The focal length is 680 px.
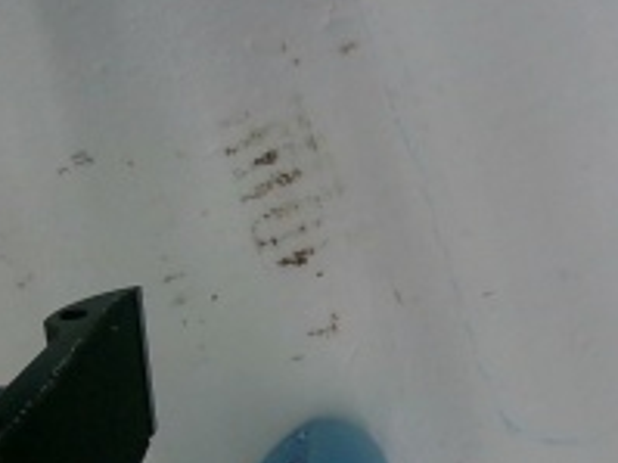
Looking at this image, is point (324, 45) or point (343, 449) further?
point (324, 45)

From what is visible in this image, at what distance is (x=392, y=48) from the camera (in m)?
0.30

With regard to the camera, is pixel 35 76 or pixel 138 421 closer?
pixel 138 421

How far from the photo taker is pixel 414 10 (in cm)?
30.5

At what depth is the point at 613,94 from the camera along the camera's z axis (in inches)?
11.83

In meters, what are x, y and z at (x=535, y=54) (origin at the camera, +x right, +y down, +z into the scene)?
(0.102, -0.079, 0.303)

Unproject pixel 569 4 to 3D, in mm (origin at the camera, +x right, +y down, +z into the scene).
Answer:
(117, -101, 304)

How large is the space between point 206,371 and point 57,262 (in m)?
0.08

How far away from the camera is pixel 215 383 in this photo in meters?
0.29

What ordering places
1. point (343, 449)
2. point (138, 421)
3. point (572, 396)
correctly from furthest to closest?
1. point (572, 396)
2. point (343, 449)
3. point (138, 421)

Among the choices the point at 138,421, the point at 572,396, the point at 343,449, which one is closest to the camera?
the point at 138,421

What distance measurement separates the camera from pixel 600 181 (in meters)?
0.30

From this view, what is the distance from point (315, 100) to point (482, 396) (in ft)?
0.49

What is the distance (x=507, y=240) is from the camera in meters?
0.30

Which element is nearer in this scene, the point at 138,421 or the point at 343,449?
the point at 138,421

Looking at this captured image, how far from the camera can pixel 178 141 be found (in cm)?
30.3

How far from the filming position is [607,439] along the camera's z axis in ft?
0.95

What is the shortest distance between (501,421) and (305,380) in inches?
3.48

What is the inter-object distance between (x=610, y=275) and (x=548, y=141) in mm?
66

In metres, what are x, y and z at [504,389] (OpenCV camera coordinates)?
(0.087, 0.070, 0.291)

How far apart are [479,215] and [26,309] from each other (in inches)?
8.00

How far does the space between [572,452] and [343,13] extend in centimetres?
22.0

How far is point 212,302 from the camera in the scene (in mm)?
297
